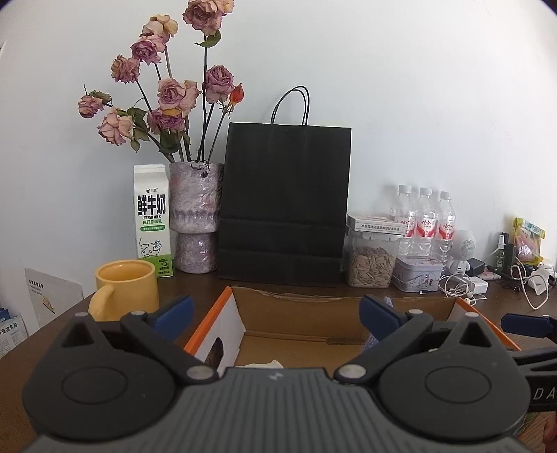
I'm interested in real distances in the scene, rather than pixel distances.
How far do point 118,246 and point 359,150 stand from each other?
2.331 feet

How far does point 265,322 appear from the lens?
329 mm

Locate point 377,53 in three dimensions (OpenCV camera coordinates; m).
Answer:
(0.264, -0.473, 0.530)

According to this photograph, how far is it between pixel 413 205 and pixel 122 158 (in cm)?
78.3

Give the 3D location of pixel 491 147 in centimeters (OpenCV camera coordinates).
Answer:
(64.0, -25.3, 55.1)

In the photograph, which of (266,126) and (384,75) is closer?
(266,126)

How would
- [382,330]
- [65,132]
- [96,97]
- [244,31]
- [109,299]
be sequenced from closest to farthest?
1. [382,330]
2. [109,299]
3. [96,97]
4. [244,31]
5. [65,132]

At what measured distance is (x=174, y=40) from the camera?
1.786 ft

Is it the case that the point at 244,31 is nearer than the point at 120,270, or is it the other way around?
the point at 120,270

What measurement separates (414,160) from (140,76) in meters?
0.781

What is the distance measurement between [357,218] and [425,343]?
384 millimetres

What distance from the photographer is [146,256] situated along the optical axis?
0.476 metres

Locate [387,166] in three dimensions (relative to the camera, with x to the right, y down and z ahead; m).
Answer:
(0.272, -0.162, 0.588)

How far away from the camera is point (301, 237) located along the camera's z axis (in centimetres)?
51.4

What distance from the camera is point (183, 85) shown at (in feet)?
1.265

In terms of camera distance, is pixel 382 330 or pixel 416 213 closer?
pixel 382 330

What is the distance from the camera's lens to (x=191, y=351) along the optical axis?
186mm

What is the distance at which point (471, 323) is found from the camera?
73 millimetres

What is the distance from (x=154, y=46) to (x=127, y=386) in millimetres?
484

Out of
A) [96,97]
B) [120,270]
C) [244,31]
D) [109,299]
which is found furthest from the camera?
[244,31]

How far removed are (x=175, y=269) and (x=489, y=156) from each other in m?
0.918

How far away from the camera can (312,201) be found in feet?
1.645

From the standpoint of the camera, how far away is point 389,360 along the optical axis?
63mm
